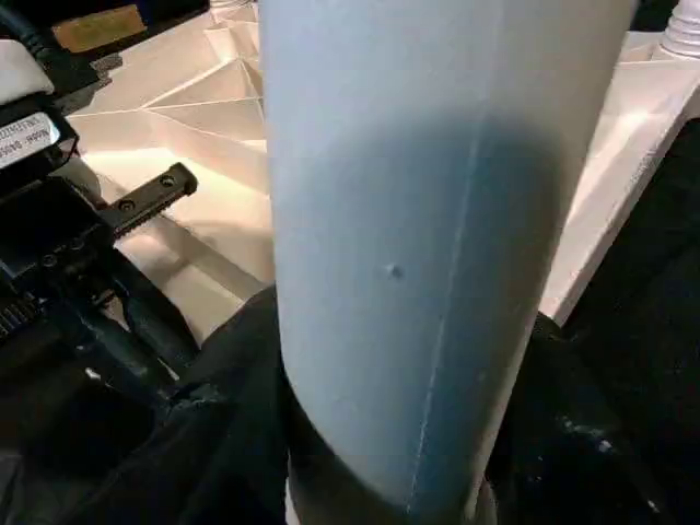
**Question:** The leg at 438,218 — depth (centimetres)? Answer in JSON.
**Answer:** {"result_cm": 4.7}

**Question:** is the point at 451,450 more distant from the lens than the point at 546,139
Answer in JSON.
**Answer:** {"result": true}

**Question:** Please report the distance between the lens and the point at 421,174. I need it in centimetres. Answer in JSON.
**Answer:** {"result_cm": 4.5}

